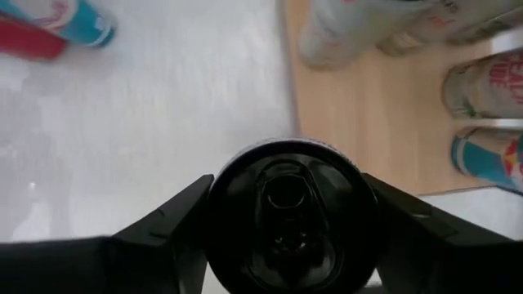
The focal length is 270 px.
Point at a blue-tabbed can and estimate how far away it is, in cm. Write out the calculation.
Position in the image: (487, 148)
Endpoints: (487, 128), (487, 180)
Size in the image = 180 − 128 = 52 px
Real size ≈ 4.8 cm
Distance = focal length × real size / size in the image = 270 × 4.8 / 52 = 24.9 cm
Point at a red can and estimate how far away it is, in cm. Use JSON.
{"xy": [28, 42], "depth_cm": 25.4}
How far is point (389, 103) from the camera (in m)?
0.27
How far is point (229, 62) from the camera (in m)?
0.30
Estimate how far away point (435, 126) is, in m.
0.27
